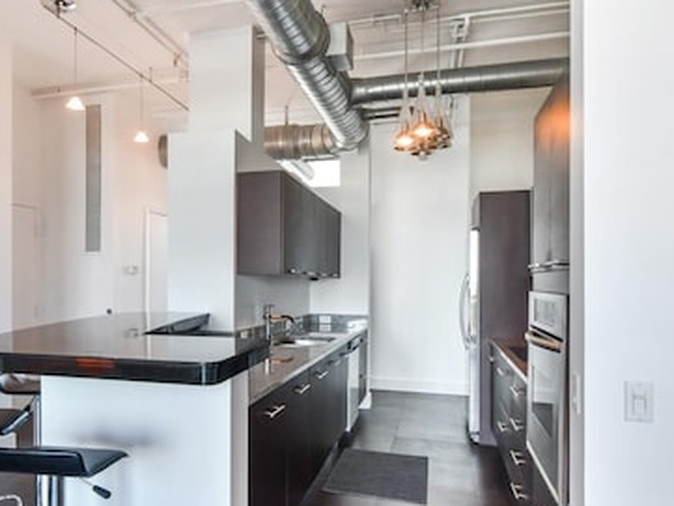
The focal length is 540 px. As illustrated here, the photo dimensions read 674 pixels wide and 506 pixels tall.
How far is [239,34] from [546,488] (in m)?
3.68

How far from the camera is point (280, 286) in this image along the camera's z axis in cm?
516

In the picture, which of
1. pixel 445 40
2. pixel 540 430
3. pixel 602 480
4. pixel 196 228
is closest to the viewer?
pixel 602 480

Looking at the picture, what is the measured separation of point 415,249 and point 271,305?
8.78ft

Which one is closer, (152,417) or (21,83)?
(152,417)

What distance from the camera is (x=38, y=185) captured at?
232 inches

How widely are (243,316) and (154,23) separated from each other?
2441 millimetres

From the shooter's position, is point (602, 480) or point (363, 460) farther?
point (363, 460)

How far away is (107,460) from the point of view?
162cm

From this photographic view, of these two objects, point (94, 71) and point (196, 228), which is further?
point (94, 71)

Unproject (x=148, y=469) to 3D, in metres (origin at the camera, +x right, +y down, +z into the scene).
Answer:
(-0.72, 0.83, 1.93)

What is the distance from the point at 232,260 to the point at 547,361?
212 cm

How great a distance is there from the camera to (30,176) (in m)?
5.77

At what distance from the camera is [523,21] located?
4.78 m

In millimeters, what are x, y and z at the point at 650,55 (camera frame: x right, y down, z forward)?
(871, -558, 1779)

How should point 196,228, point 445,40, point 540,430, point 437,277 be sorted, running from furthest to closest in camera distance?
point 437,277
point 445,40
point 196,228
point 540,430

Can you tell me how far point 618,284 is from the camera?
1751 mm

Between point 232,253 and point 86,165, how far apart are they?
328 cm

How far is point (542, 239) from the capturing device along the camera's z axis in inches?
114

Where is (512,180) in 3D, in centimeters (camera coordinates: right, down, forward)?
(195, -82, 680)

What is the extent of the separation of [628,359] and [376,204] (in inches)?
213

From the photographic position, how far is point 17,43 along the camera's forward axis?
14.7ft

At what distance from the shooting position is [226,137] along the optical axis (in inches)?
151
